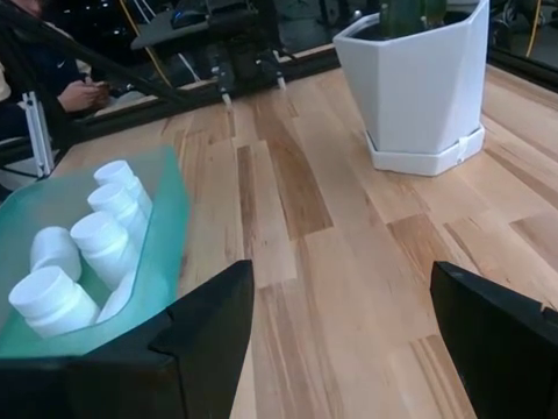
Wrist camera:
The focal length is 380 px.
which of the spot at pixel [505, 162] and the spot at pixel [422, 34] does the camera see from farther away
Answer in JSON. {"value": "spot at pixel [505, 162]"}
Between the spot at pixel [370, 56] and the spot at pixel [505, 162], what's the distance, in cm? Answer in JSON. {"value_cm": 17.5}
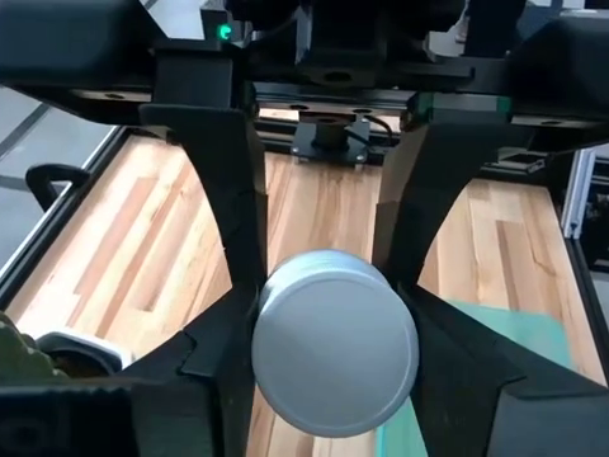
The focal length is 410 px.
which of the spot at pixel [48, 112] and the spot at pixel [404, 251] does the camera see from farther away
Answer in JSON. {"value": "spot at pixel [48, 112]"}
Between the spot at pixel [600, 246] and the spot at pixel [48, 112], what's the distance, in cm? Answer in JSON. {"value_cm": 252.0}
